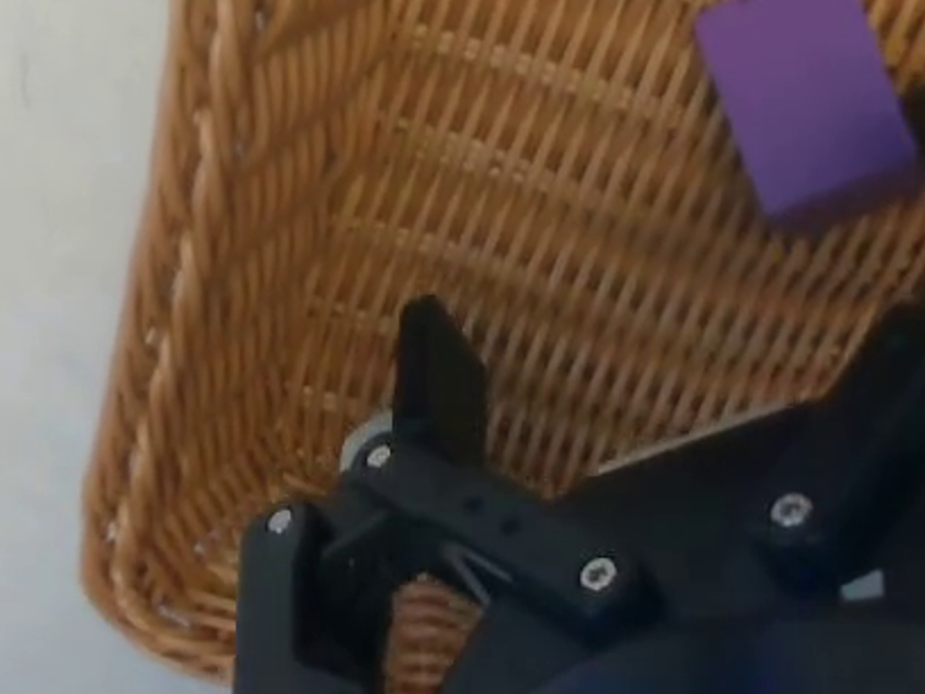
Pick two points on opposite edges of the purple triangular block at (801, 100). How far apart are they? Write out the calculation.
Real size ≈ 3.0 cm
Edge pixels: (730, 128), (885, 68)
Apparent size = sqrt((885 - 730)^2 + (128 - 68)^2) = 166 px
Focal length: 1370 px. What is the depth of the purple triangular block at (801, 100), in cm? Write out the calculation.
Distance = focal length * real size / apparent size = 1370 * 3.0 / 166 = 24.8 cm
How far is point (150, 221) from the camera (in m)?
0.263
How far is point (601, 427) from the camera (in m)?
0.353
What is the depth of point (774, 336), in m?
0.335
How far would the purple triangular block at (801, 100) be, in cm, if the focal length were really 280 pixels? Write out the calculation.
Distance = focal length * real size / apparent size = 280 * 3.0 / 166 = 5.1 cm
